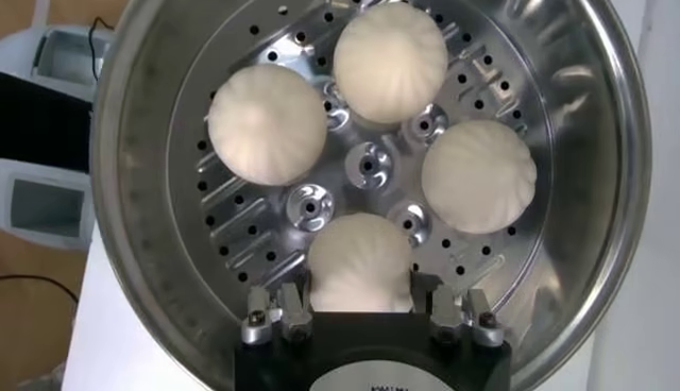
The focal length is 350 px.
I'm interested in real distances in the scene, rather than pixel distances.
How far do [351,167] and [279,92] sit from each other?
0.245 ft

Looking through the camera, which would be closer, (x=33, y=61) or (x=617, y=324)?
(x=617, y=324)

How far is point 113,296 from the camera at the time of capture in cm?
38.7

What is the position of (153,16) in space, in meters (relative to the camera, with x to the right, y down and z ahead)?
(-0.097, -0.093, 0.177)

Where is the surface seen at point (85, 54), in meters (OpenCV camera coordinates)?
(-0.678, -0.380, 0.915)

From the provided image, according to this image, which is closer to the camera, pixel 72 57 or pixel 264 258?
pixel 264 258

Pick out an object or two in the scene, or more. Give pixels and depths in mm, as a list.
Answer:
- round shiny stainless-steel steamer (595,190): 216 mm

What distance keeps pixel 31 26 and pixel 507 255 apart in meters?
1.500

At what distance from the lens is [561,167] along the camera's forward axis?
9.74 inches

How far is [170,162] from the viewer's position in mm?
235

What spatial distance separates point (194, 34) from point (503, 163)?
0.697 ft

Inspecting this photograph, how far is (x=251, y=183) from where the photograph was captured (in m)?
0.246

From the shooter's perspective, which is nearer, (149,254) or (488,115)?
(149,254)

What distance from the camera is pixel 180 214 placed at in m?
0.239

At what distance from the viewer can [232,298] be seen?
242 millimetres

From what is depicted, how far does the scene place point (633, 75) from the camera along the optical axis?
0.612ft

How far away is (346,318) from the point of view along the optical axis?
0.161 meters

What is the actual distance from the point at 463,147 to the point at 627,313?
0.364 m
